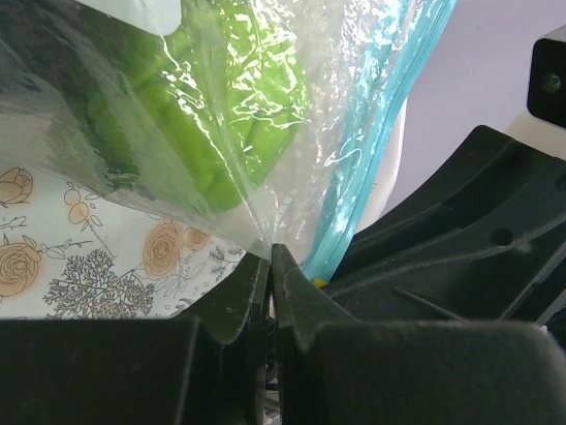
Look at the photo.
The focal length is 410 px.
The vector from the surface at 510,251 to the surface at 6,171 has a length of 22.3 cm.
The depth of the surface at 490,48 is 66.0 cm.
The depth of the surface at 6,171 exceeds that of the surface at 241,185 by 4.5 cm.
Looking through the camera, the surface at 529,164 is about 17.5 cm away.
Of the surface at 510,251 and the surface at 508,113, the more remote from the camera is the surface at 508,113.
The distance from the surface at 490,48 to the surface at 508,113 is 11.2 cm.
The surface at 482,51 sits 66.5 cm from the camera.
